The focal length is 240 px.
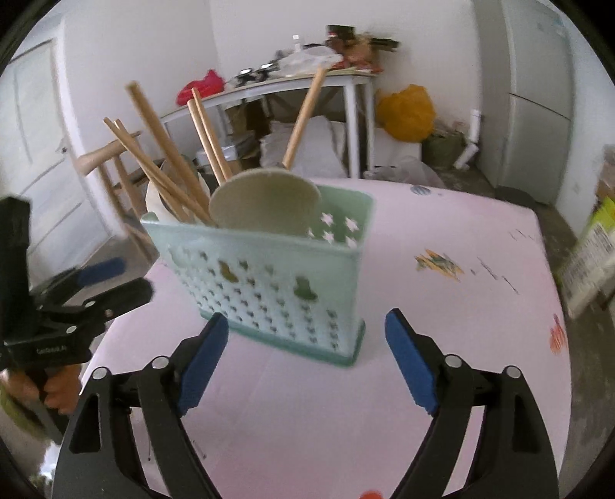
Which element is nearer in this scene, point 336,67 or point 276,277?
point 276,277

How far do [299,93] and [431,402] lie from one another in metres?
2.073

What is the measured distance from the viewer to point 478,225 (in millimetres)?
325

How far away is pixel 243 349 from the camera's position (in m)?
0.230

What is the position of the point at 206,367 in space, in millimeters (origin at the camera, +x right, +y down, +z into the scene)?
(-38, 44, 76)

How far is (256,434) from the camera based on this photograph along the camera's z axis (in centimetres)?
16.0

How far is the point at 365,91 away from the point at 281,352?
1.374 m

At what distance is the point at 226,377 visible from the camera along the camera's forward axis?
20.7 centimetres

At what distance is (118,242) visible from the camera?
1.409 m

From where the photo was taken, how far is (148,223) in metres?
0.169

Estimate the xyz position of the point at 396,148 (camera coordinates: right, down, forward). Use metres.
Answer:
(0.637, -0.726, 1.456)

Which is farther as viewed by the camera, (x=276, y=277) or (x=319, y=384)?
(x=319, y=384)

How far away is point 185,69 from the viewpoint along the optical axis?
4.806ft

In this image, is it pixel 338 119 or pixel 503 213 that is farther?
pixel 338 119

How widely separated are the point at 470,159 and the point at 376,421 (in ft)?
6.953

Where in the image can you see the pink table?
(442, 346)

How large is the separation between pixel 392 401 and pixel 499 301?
186 mm

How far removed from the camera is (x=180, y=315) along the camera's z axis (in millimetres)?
271
